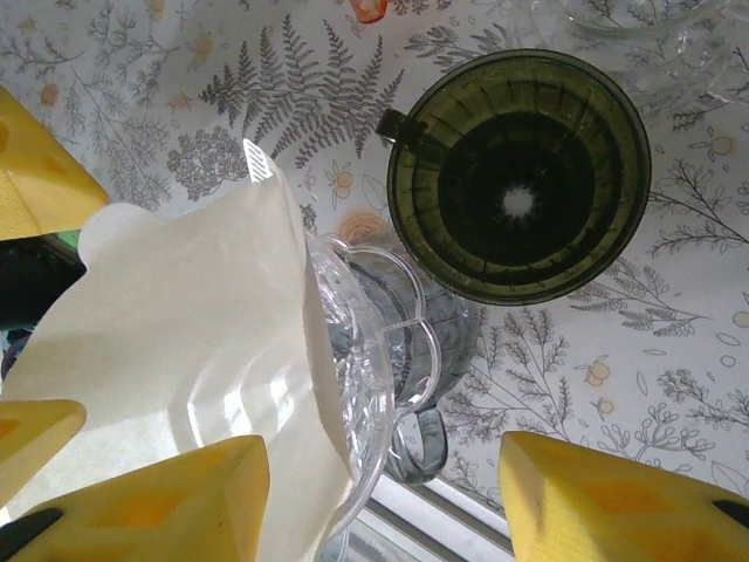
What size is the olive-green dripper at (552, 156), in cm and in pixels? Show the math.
Physical span ~ 10.4 cm
Edges: (405, 245), (634, 108)
Span in the image = sqrt((634 - 405)**2 + (245 - 108)**2) = 267 px
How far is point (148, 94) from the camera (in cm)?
35.8
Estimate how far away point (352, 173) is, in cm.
30.1
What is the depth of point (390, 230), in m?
0.29
